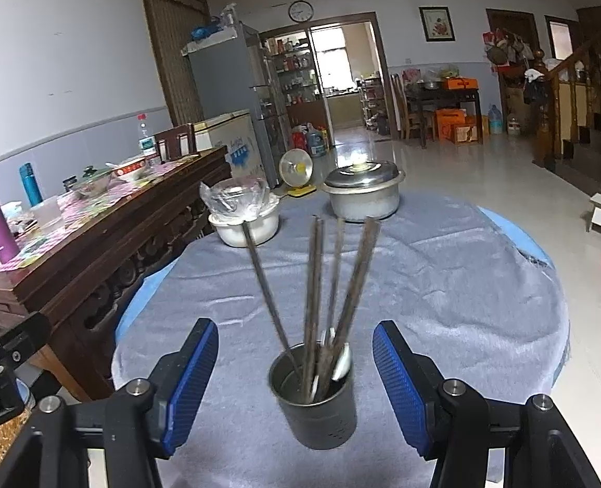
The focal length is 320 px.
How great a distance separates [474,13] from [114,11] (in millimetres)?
4761

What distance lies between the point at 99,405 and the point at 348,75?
17.484 ft

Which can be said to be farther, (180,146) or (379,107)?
(379,107)

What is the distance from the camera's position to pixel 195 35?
2.575 metres

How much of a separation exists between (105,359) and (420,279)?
0.639 metres

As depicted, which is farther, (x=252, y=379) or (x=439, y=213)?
(x=439, y=213)

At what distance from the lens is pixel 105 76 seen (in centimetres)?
170.2

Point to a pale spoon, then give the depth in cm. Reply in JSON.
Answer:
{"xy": [342, 360], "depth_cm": 27.3}

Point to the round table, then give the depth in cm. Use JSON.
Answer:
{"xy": [444, 279], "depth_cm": 51.2}

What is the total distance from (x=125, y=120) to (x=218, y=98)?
1.256 meters

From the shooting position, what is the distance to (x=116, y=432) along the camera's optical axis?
6.0cm

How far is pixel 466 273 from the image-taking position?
0.511 m

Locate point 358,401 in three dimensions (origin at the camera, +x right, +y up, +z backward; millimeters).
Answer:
(70, -188, -345)

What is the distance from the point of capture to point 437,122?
3925mm

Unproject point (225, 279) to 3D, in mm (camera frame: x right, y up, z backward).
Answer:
(-159, -75, -664)

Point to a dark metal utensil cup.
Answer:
(316, 396)

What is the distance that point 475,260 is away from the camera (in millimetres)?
538

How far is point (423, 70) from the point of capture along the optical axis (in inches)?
158.17

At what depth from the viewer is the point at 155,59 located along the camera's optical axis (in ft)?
7.503

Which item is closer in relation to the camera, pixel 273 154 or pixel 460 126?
pixel 273 154
